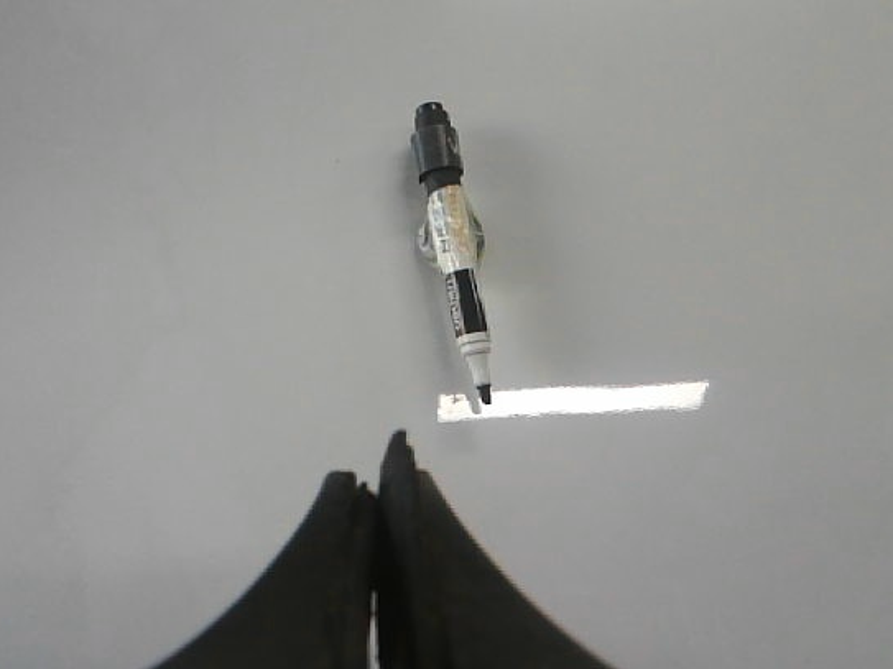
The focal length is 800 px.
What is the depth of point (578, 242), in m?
0.37
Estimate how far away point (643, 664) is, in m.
0.34
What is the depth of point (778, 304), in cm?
36.6
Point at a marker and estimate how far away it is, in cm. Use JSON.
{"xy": [451, 234], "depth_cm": 34.8}
